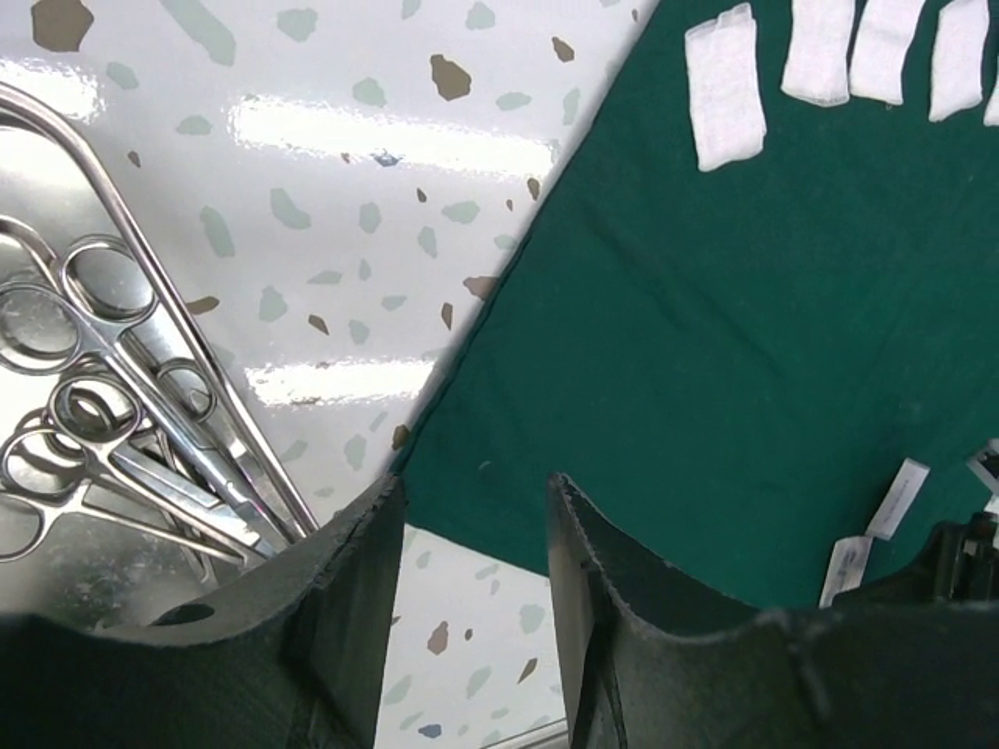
Considering the tray @ column 31, row 203 and the cloth @ column 750, row 344, the one nearest the gripper tips turns out to be the tray.
The instruments @ column 94, row 422 is positioned to the gripper's left.
The camera sees the instruments @ column 94, row 422 at a depth of 22 centimetres.
